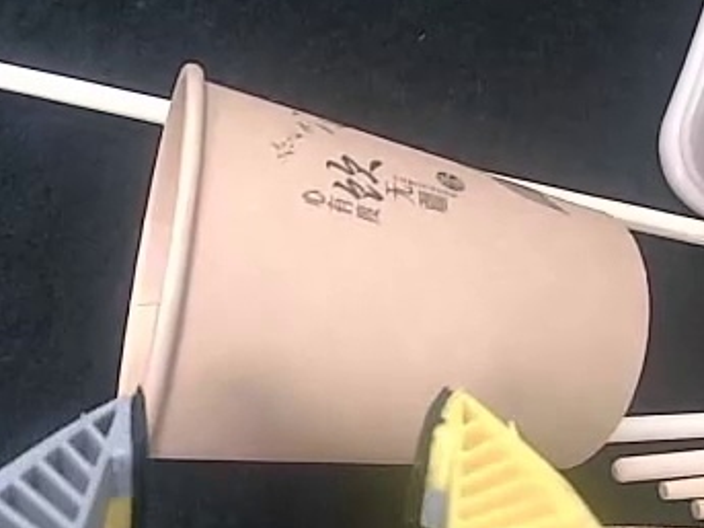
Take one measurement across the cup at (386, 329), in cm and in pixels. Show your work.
True span ≈ 5.7 cm
Edges: (367, 463), (414, 148)
Span in pixels = √((414 − 367)² + (463 − 148)²) = 318 px
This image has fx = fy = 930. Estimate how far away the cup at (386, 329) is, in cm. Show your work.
Depth = focal length × true span / span in pixels = 930 × 5.7 / 318 = 16.7 cm
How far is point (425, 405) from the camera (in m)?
0.159
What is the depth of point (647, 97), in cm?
22.9
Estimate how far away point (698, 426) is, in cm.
21.0
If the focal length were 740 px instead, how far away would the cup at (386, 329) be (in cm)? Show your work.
Depth = focal length × true span / span in pixels = 740 × 5.7 / 318 = 13.3 cm
